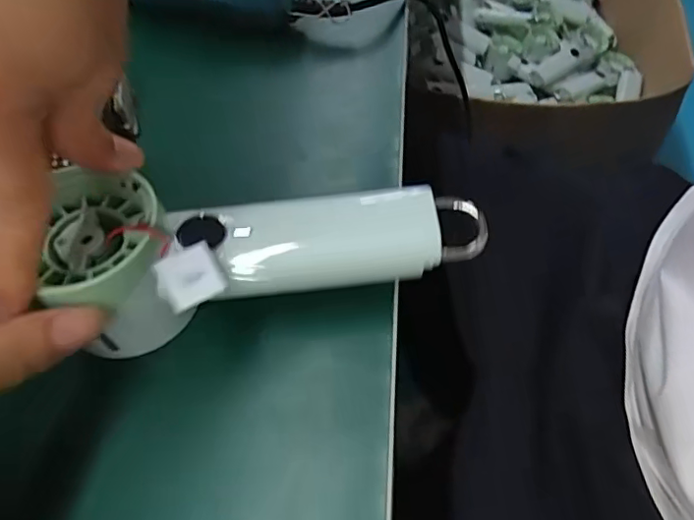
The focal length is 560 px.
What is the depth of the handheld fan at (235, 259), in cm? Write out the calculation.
Opposite edges: (47, 233), (481, 253)
Real span ≈ 19.1 cm
Span in the image = sqrt((481 - 47)^2 + (253 - 233)^2) = 434 px
Depth = focal length * real span / span in the image = 560 * 19.1 / 434 = 24.6 cm
